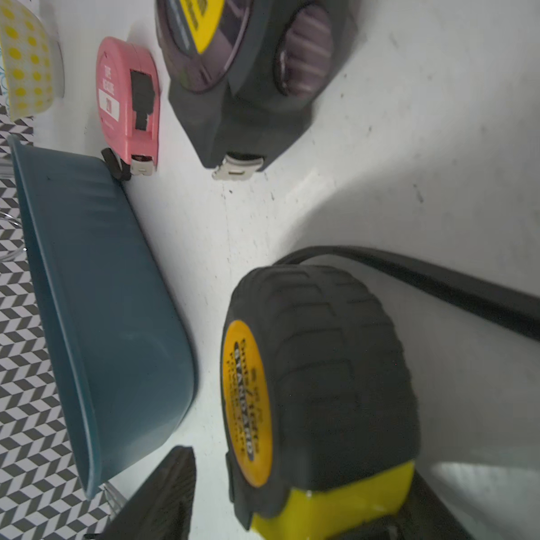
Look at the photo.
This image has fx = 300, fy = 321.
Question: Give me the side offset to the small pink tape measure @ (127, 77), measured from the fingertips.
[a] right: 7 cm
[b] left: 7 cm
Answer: [b] left: 7 cm

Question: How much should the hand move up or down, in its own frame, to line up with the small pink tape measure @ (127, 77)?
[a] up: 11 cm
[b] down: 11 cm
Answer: [a] up: 11 cm

